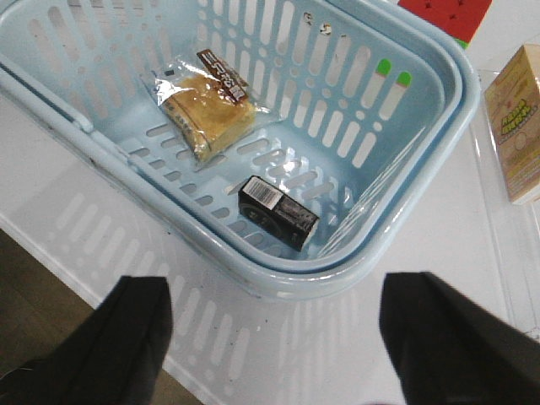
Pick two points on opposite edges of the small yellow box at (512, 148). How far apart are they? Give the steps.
True size ≈ 16.3 cm
Edge pixels: (512, 57), (512, 202)
Size in the image = 202 − 57 = 145 px
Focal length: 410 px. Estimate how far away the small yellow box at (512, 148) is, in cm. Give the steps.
Distance from the camera = focal length × true size / size in the image = 410 × 16.3 / 145 = 46.1 cm
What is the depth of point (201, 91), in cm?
41.7
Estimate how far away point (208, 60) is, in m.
0.418
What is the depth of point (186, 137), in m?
0.409
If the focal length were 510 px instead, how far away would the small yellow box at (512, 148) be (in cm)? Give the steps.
Distance from the camera = focal length × true size / size in the image = 510 × 16.3 / 145 = 57.3 cm
